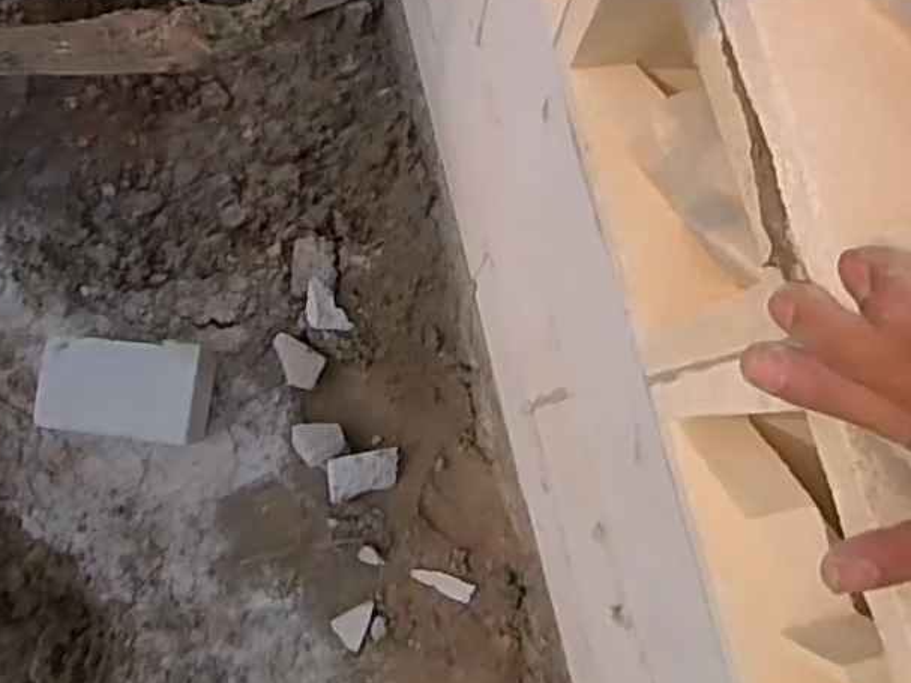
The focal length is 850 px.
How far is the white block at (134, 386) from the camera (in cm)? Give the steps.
Endpoints: (37, 377), (211, 398)
Actual size: about 20.6 cm
Apparent size = sqrt((211 - 37)^2 + (398 - 377)^2) = 175 px
Distance from the camera = focal length * actual size / apparent size = 850 * 20.6 / 175 = 100.1 cm
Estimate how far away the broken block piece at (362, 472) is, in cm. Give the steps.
Endpoints: (326, 482), (398, 469)
Actual size: about 9.0 cm
Apparent size = sqrt((398 - 326)^2 + (482 - 469)^2) = 73 px
Distance from the camera = focal length * actual size / apparent size = 850 * 9.0 / 73 = 104.8 cm
